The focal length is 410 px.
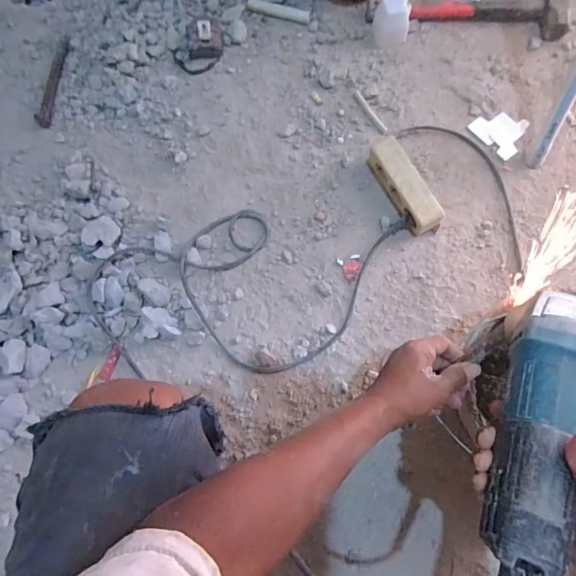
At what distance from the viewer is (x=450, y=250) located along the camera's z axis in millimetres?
665

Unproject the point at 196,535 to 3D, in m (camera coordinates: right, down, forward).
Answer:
(-0.055, 0.149, 0.246)

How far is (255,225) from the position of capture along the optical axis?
67.9 cm

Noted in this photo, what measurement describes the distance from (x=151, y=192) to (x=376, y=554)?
653 mm

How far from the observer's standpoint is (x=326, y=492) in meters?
0.31

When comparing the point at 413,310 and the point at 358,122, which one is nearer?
the point at 413,310

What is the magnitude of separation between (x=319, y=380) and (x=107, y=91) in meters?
0.64

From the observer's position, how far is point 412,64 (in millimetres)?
775

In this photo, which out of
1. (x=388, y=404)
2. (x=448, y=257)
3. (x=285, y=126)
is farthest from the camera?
(x=285, y=126)

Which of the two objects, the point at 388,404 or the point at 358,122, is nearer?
the point at 388,404

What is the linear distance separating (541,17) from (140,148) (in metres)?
0.80

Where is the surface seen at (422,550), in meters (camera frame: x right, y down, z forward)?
(0.180, 0.353, 0.548)

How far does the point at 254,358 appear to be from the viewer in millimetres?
618

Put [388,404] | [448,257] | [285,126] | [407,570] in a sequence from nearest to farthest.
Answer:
[388,404] → [407,570] → [448,257] → [285,126]

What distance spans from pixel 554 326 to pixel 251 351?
40.0 centimetres

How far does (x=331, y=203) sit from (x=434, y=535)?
20.05 inches

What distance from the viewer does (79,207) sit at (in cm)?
67.7

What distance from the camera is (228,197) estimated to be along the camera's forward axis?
69.7cm

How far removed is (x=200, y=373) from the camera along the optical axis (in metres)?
0.62

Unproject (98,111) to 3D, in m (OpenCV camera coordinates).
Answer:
(-0.346, -0.323, 0.745)

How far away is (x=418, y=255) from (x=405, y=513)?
0.38m

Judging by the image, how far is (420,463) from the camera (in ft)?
1.88

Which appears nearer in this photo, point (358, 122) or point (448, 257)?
point (448, 257)
